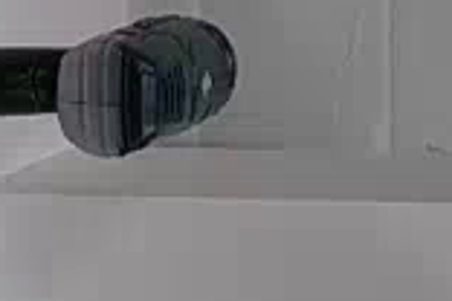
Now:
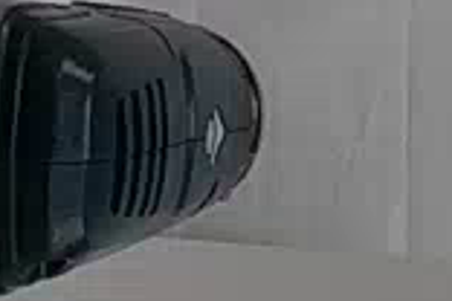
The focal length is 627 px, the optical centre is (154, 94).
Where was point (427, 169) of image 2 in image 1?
[407, 79]
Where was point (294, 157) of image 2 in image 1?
[291, 76]
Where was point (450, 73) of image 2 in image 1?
out of view
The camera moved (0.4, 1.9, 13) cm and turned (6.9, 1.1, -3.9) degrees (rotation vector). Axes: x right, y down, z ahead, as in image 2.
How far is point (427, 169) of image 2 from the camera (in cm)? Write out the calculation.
Match in image 1: (407, 79)
Lens distortion: small
Without the rotation = (407, 79) rotated by (-6.9, -1.1, 3.9) degrees = (392, 171)
Parallax in x = 392 - 427 = -35 px
Pixels from centre = 392 - 154 = 238 px
Depth = (focal length × move right - pixels from centre × move ahead) / parallax = (627 × 0.4 - 238 × 13) / (-35) = (250.8 - 3094) / (-35) = -2843.2 / (-35) = 81.2 cm
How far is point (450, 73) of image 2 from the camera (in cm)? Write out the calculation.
Match in image 1: out of view, so can't triangulate
Depth by eye ≈ 82.3 cm
